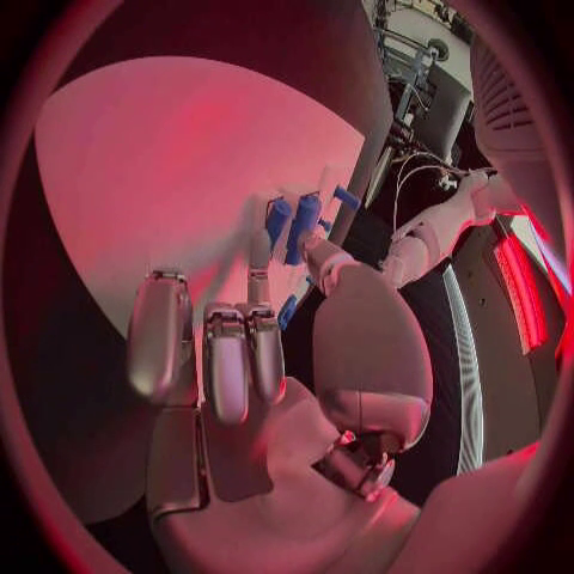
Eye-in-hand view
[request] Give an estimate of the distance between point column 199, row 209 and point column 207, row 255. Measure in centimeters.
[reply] 2.9 centimetres
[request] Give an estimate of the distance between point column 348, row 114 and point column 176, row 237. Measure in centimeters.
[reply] 22.3 centimetres
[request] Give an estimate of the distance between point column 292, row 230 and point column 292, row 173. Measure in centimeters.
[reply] 4.2 centimetres
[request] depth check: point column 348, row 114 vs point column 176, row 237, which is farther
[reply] Point column 348, row 114
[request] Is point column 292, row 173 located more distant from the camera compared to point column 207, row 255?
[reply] Yes
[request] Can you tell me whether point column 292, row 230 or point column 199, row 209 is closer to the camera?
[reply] Point column 199, row 209
